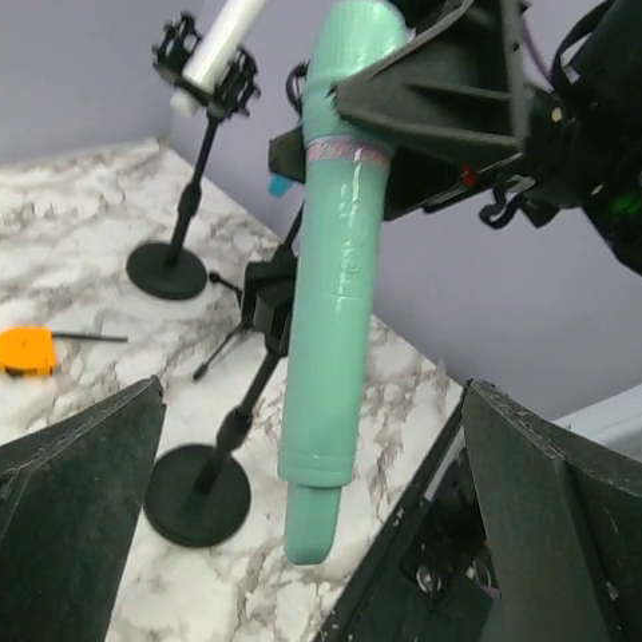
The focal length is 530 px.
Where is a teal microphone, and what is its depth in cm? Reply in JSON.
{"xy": [361, 30], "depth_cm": 21.1}
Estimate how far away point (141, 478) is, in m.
0.130
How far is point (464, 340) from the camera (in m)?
0.877
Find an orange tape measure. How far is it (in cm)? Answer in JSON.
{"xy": [23, 351], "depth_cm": 53.7}
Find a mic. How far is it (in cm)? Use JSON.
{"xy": [216, 50], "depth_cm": 48.4}
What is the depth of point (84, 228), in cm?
73.0
